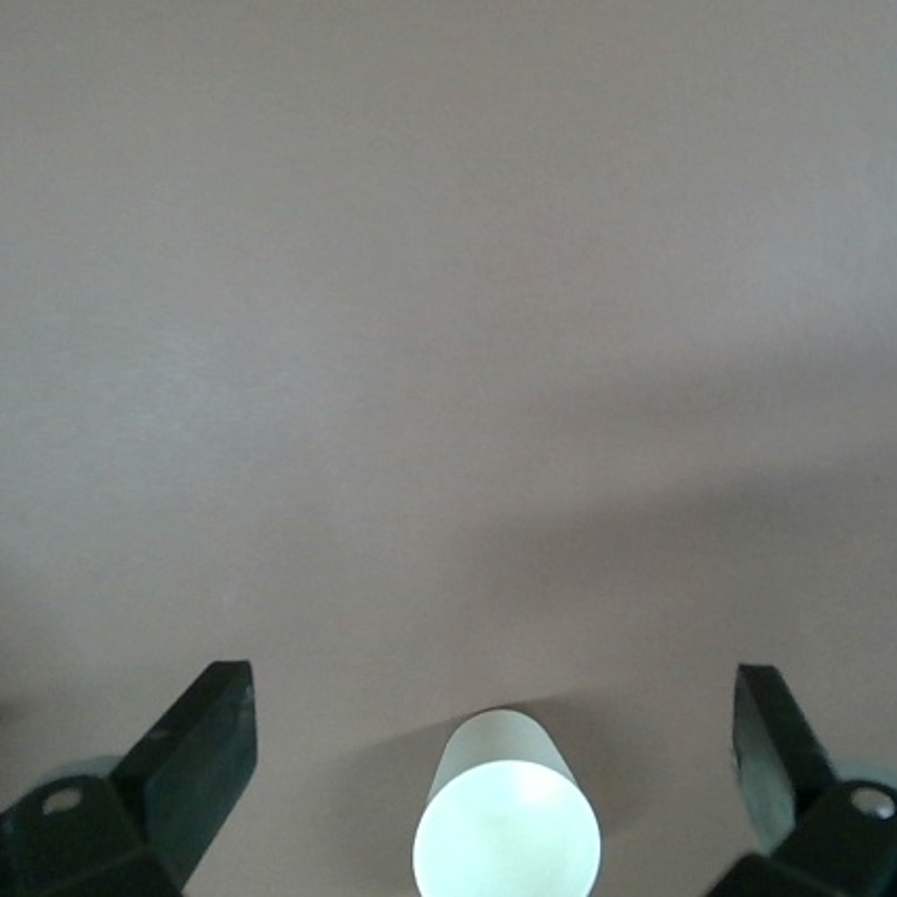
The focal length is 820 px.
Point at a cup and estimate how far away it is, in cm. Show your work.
Location: (508, 828)
Edge pixels: (428, 803), (588, 803)
Size in pixels = 588 − 428 = 160 px
Actual size ≈ 6.5 cm
Depth = focal length × actual size ÷ size in pixels = 820 × 6.5 ÷ 160 = 33.3 cm
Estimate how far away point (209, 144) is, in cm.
39.6
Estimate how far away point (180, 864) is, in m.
0.12
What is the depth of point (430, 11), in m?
0.41
